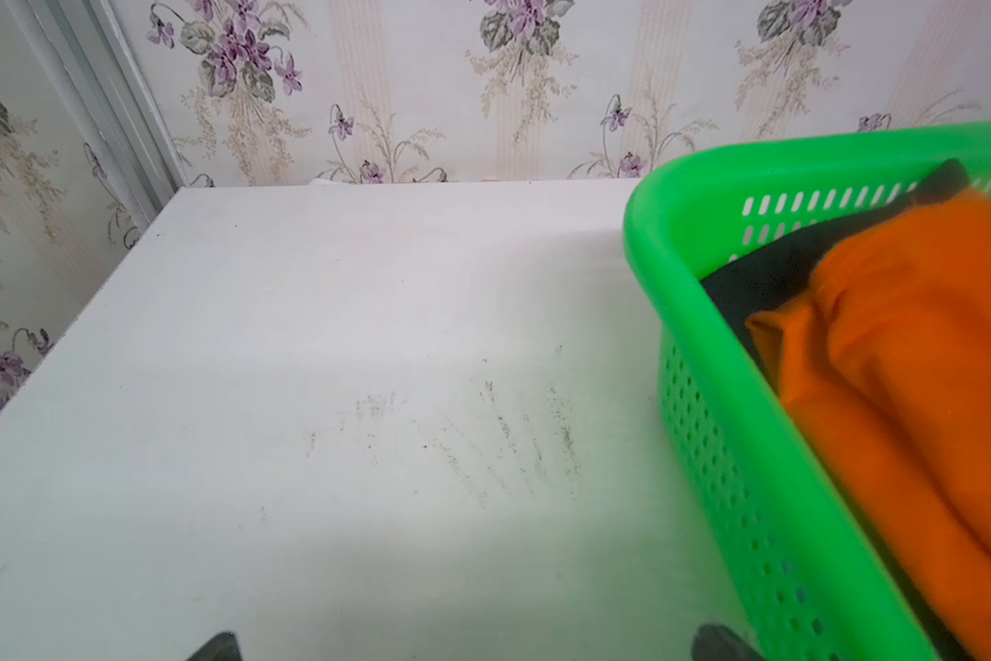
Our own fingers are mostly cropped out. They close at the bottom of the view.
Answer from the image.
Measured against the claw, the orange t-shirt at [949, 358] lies right.
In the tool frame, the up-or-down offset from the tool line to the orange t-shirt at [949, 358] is 3 centimeters up.
